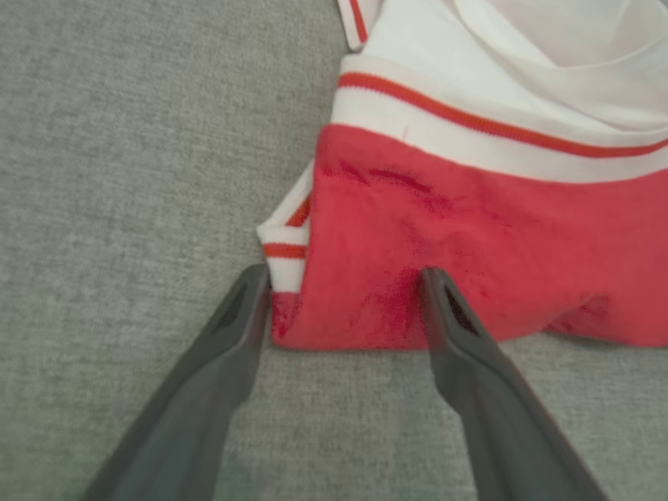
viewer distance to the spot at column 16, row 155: 8.9 cm
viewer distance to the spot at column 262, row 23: 13.2 cm
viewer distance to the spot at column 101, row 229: 8.9 cm
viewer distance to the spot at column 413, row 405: 9.8 cm
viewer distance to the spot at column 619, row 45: 15.1 cm
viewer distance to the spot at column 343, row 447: 8.9 cm
